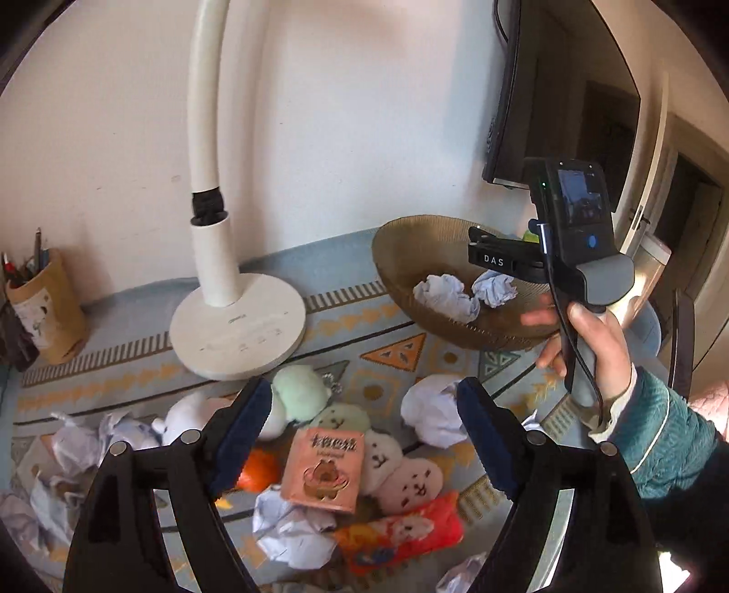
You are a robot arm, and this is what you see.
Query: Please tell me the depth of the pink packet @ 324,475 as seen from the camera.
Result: 14.8 cm
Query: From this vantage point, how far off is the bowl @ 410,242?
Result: 39.9 cm
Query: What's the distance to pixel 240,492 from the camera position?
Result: 16.4 cm
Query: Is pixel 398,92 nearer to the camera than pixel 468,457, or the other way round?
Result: pixel 468,457
